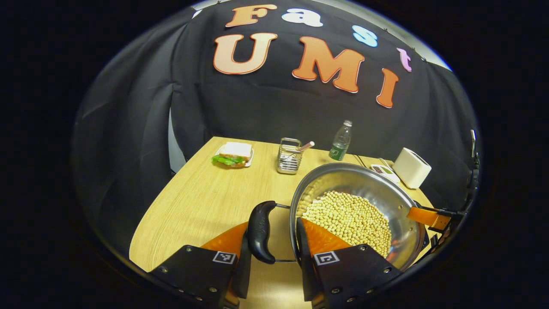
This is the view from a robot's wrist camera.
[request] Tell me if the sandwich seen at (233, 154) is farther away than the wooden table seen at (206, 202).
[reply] yes
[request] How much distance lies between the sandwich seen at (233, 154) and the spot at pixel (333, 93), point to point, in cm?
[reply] approx. 59.5 centimetres
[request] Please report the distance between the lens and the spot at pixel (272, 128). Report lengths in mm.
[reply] approx. 737 millimetres
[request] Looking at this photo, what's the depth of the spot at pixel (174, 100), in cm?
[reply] approx. 54.7 centimetres
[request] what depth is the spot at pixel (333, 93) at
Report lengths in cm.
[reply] approx. 59.4 centimetres
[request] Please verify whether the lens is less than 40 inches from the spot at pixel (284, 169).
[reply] yes
